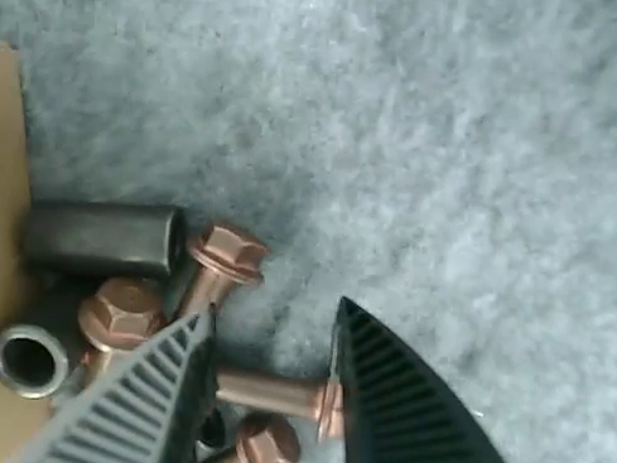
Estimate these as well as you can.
[request] Give me the depth of the spot at pixel (288, 115). In millimetres, please. No need to be exact.
[reply] 126
[request] Based on this photo, what's the distance between the spot at pixel (189, 184) and the spot at pixel (184, 59)? In millimetres, please. No need to be exact.
[reply] 27
[request] What is the depth value of the spot at pixel (34, 33)? In millimetres, please. No need to be exact.
[reply] 121
